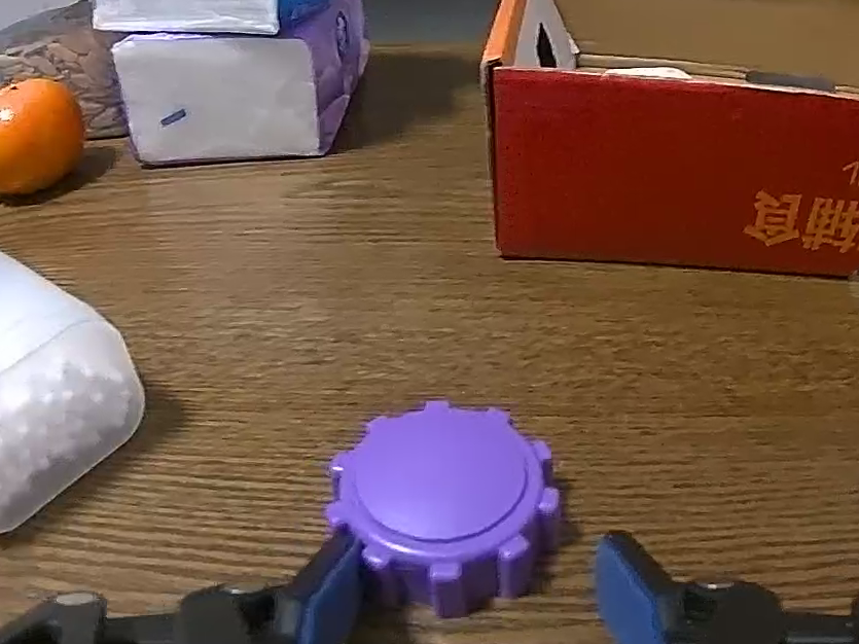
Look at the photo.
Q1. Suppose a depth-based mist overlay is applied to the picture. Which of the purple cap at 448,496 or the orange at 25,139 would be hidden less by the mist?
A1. the purple cap

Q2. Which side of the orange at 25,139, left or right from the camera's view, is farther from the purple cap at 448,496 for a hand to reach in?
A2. left

